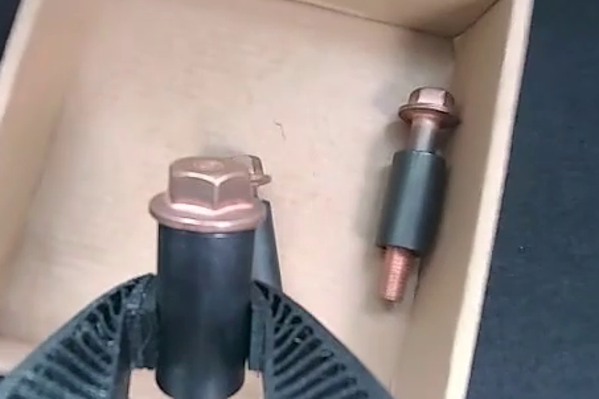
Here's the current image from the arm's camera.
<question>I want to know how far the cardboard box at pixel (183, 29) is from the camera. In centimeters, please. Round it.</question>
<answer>23 centimeters</answer>
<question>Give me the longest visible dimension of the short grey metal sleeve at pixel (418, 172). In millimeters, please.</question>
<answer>33 millimeters</answer>
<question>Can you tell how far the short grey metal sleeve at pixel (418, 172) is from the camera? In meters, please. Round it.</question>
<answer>0.20 meters</answer>
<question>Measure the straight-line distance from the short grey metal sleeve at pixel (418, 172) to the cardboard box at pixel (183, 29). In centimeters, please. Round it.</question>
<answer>10 centimeters</answer>
